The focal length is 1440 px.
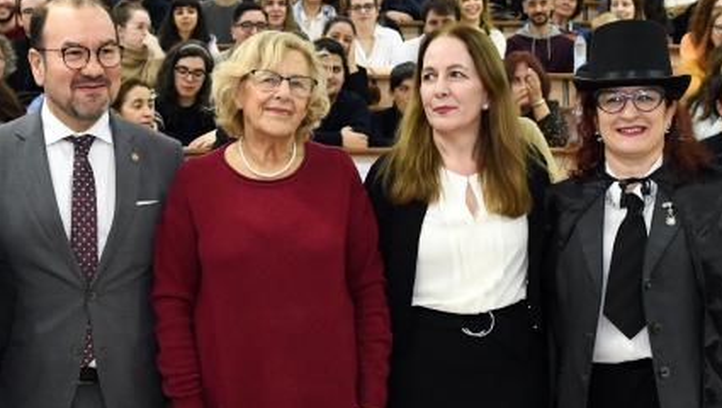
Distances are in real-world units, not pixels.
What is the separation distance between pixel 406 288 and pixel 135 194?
64 cm

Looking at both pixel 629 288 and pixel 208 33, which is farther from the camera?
pixel 208 33

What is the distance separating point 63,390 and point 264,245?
1.74ft

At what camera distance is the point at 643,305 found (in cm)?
313

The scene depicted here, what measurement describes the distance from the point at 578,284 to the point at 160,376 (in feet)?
3.07

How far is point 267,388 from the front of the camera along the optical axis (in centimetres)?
310

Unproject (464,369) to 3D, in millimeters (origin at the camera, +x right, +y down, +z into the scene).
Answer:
(227, 363, 3179)

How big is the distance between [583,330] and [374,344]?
0.45 meters

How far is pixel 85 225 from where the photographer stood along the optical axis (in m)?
3.15

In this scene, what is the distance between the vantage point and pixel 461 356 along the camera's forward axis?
3.18 metres

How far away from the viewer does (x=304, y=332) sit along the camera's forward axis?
10.2 ft

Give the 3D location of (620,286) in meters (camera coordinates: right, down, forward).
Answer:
(0.56, 0.18, 3.15)

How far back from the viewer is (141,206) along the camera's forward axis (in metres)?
3.18

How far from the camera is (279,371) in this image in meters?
3.10

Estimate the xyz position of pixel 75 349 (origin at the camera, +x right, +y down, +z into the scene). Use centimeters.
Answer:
(-61, 31, 309)

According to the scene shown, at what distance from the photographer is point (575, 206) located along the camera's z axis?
325 cm

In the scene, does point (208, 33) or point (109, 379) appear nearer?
point (109, 379)

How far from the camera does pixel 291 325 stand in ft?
10.1

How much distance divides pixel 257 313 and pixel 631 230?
0.84 meters

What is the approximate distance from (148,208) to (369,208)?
49 centimetres
